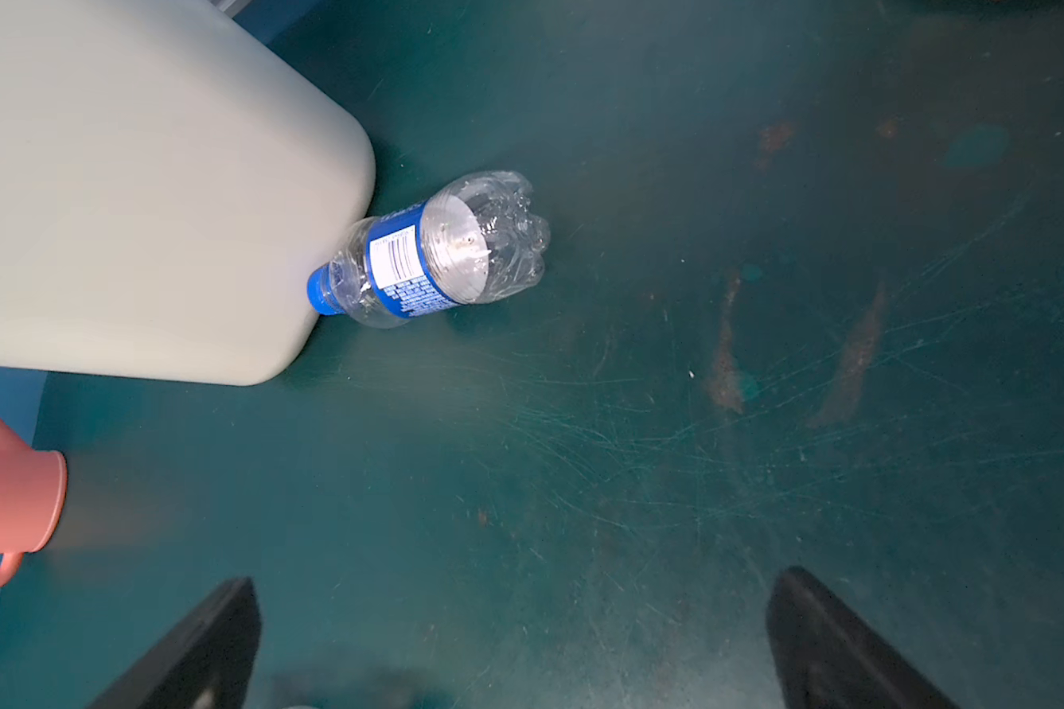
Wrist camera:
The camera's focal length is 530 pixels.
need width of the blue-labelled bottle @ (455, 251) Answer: 5.2 cm
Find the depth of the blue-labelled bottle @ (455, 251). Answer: 25.8 cm
